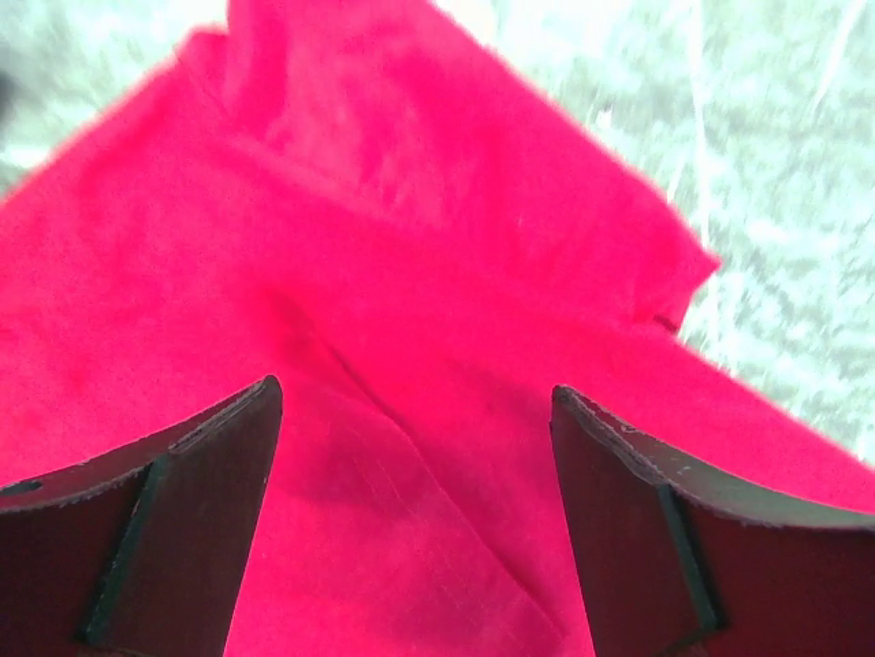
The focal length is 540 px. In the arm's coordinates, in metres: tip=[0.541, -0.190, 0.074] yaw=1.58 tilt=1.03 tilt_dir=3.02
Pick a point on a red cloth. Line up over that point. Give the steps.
Red cloth: at (335, 204)
Spot straight below the gripper: (392, 396)
Offset right in the image ≈ -0.022 m
Offset up in the image ≈ 0.068 m
Image right, in the arm's axes = (cos(yaw), sin(yaw)) = (cos(1.58), sin(1.58)) = (-0.009, 1.000)
Image up, in the arm's axes = (-sin(yaw), cos(yaw)) = (-1.000, -0.009)
Move = offset right * image right + offset up * image up = -0.022 * (-0.009, 1.000) + 0.068 * (-1.000, -0.009) = (-0.068, -0.023) m
Target = tip + move = (0.541, -0.190) + (-0.068, -0.023) = (0.473, -0.213) m
Length of the move = sqrt((-0.068)^2 + (-0.023)^2) = 0.072 m
Already lined up (within 0.02 m)? 0.072 >= 0.02, so no
